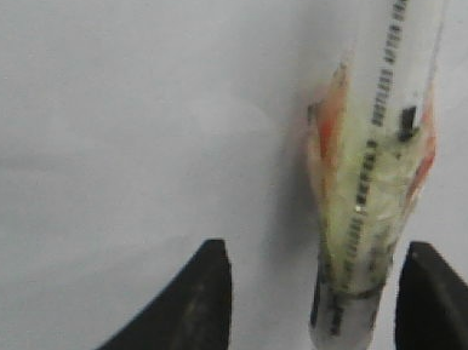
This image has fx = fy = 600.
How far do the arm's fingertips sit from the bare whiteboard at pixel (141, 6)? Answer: 64 mm.
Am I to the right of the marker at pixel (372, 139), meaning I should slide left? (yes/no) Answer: No.
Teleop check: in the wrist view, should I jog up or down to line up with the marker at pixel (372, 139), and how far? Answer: Up: 28 mm.
